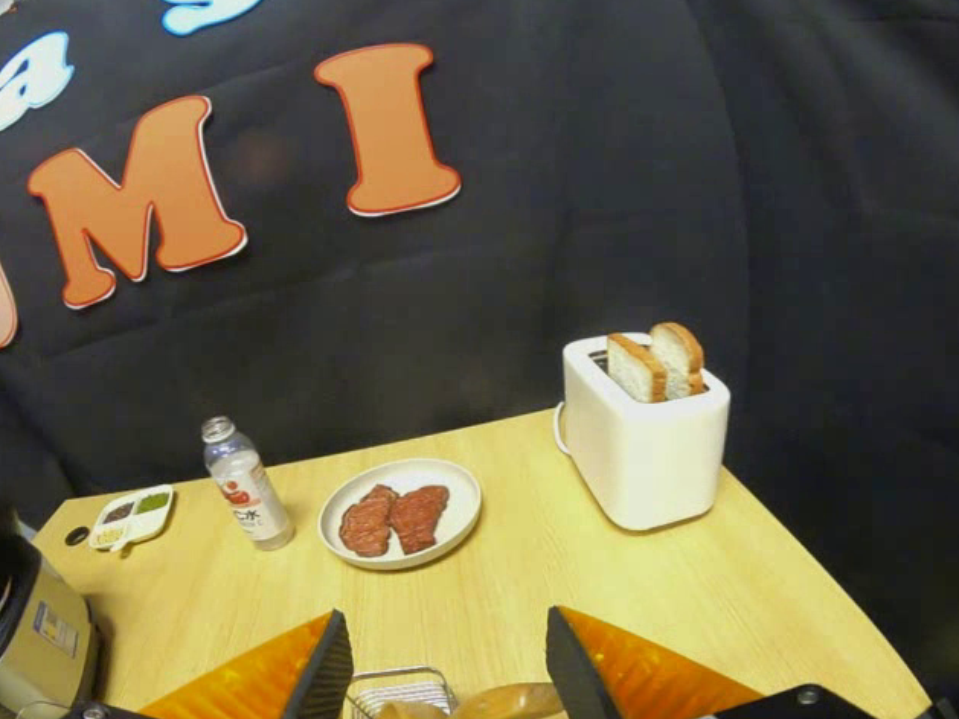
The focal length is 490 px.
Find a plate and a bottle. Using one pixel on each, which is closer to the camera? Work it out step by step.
Plate: at (409, 472), depth ≈ 62.7 cm
Bottle: at (232, 462), depth ≈ 50.9 cm
Depths: 50.9 < 62.7
Closer: bottle
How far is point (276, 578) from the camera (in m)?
0.503
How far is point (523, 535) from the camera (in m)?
0.495
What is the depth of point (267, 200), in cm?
60.1
